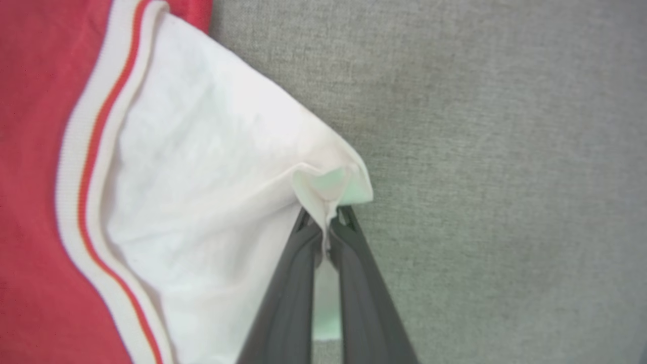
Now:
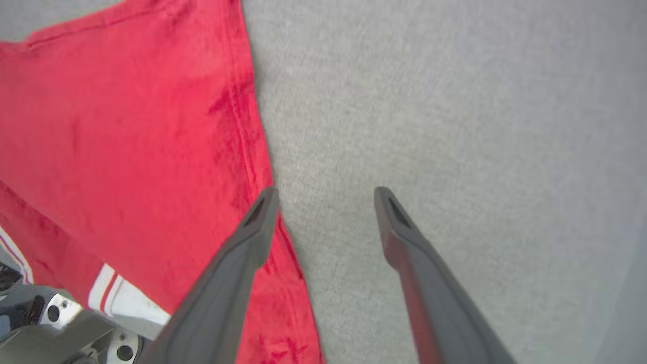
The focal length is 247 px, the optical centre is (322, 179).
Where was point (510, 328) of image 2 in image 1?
[520, 351]
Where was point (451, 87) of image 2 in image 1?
[348, 21]
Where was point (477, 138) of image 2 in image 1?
[415, 98]
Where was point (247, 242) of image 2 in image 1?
on the gripper
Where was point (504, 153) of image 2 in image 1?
[466, 109]
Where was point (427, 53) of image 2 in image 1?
out of view
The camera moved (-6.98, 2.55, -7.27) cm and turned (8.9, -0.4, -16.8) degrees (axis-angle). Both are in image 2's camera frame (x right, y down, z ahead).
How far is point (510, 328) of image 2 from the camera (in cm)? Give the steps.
In image 1: (520, 351)
Lens distortion: too large to triangulate
Estimated depth ≈ 18.2 cm
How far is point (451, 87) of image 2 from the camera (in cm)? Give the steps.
In image 1: (348, 21)
Lens distortion: small
With the camera's turn undone = (348, 21) rotated by (-8.9, 0.4, 16.8) degrees = (384, 83)
Shift in x = 384 − 451 = -67 px
Pixels from centre = 384 − 322 = 62 px
Depth = (focal length × move right − pixels from centre × move ahead) ÷ shift = (247 × (-6.98) − 62 × (-7.27)) ÷ (-67) = (-1724.06 − (-450.74)) ÷ (-67) = -1273.32 ÷ (-67) = 19.0 cm
